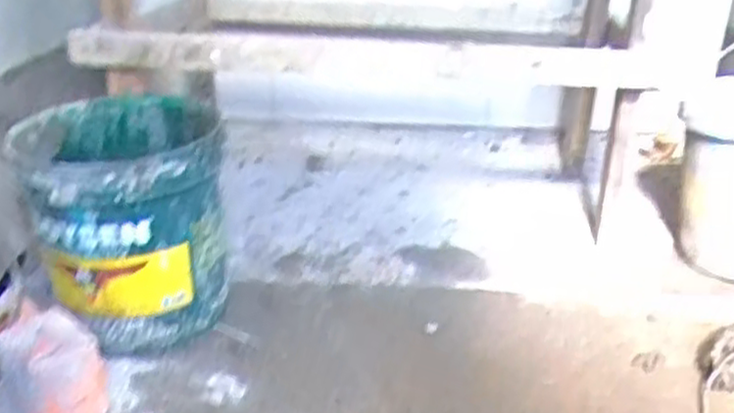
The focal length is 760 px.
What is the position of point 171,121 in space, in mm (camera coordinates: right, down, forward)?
(-314, -136, 1218)

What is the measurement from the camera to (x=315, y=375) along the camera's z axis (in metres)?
1.07

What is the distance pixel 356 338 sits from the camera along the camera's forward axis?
1.16 metres

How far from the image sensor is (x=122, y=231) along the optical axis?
100.7cm

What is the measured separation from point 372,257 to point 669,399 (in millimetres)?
579

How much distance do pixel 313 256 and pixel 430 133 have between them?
1.950ft

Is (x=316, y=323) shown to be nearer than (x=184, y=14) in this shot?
Yes

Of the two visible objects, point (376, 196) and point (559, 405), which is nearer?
point (559, 405)

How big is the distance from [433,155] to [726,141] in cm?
79.5

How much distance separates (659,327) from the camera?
125.2cm

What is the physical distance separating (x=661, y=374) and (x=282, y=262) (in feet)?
2.19

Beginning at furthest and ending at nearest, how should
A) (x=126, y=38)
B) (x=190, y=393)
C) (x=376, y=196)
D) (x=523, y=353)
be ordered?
(x=376, y=196) > (x=126, y=38) > (x=523, y=353) > (x=190, y=393)

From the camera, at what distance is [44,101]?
1.39 metres

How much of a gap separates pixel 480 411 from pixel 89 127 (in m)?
0.72

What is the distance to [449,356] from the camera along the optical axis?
114.5 centimetres

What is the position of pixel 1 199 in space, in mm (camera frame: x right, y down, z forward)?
(-585, -12, 1215)

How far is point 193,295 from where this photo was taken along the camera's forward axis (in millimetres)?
1109

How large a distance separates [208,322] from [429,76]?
0.58 meters

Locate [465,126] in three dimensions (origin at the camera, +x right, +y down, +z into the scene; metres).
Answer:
(0.235, -0.189, 1.799)

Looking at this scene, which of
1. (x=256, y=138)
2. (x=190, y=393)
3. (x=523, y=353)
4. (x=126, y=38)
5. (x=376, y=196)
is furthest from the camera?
(x=256, y=138)

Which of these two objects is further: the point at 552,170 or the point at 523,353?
the point at 552,170

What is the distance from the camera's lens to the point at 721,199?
1.42 meters

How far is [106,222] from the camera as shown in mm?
995
